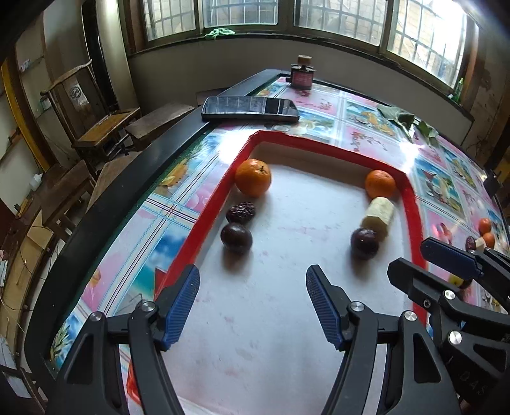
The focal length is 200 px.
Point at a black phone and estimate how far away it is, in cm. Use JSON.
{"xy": [216, 107], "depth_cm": 29.6}
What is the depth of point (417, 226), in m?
0.152
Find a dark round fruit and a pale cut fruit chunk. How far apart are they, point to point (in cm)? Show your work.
Dark round fruit: at (236, 238), depth ≈ 15.2 cm
Pale cut fruit chunk: at (378, 216), depth ≈ 15.2 cm
Difference in the image plane ≈ 12.7 cm
Depth difference = 15.2 − 15.2 = 0.0 cm
Total distance = √(difference in the image plane² + depth difference²) = √(12.7² + 0.0²) = 12.7 cm
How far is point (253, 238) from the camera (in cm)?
17.2
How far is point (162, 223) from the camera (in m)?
0.185
